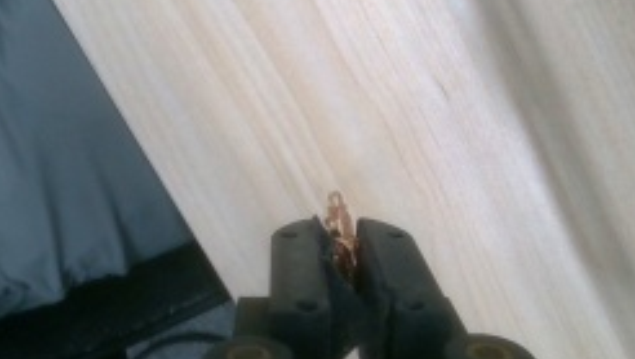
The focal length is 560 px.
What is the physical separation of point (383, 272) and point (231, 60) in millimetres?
114

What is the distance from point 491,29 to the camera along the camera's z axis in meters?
0.18

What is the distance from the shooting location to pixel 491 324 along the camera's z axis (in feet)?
0.64

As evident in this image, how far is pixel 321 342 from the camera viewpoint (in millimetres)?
80

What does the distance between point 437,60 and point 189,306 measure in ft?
0.75

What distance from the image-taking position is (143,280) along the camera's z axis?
1.096ft

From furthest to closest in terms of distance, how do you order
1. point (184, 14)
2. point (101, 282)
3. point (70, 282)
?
point (101, 282), point (70, 282), point (184, 14)

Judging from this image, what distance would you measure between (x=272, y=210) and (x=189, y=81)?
50 millimetres

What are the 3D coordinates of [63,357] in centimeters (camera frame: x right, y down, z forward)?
(-16.4, 11.5, 34.5)

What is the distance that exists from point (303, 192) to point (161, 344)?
27.68 inches

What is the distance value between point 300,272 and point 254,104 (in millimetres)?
103

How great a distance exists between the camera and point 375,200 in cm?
19.0

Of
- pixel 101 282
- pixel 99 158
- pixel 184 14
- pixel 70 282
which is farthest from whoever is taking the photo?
pixel 101 282

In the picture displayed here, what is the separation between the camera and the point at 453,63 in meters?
0.18

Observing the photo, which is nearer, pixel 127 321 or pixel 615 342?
pixel 615 342

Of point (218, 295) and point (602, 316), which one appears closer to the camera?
point (602, 316)

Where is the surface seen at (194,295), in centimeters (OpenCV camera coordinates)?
(-7.6, 7.2, 34.0)

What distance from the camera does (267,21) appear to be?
0.18 meters

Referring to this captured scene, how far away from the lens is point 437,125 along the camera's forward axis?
0.19 meters

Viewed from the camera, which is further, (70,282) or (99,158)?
(70,282)

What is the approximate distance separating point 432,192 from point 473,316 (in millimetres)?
46

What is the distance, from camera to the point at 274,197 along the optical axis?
190 millimetres

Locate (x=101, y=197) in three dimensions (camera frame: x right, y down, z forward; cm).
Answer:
(-9.4, 0.8, 23.9)
